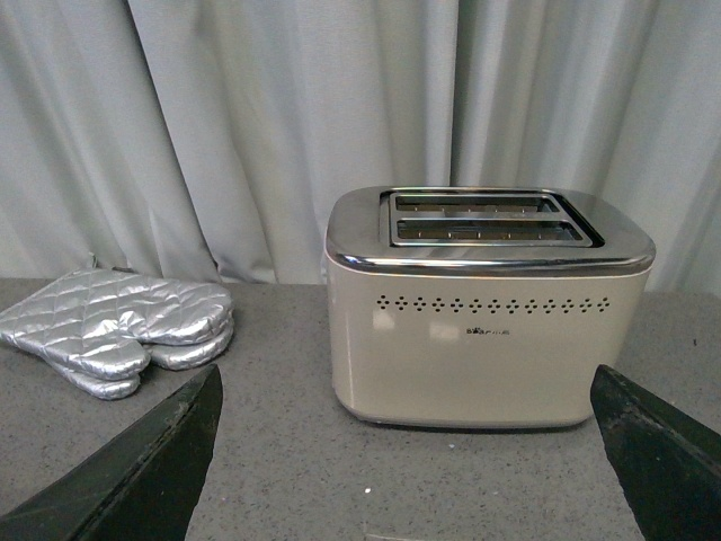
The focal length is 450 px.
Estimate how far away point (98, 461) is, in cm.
6.9
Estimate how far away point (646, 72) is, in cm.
52.1
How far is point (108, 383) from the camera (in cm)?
44.3
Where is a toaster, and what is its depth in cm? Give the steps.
Pixel: (481, 301)
Opposite edges: (329, 306), (634, 310)
Span in the image = √((634 − 329)² + (310 − 306)²) = 305 px
True span ≈ 23.5 cm
Distance from the camera = focal length × true span ÷ span in the image = 450 × 23.5 ÷ 305 = 34.7 cm
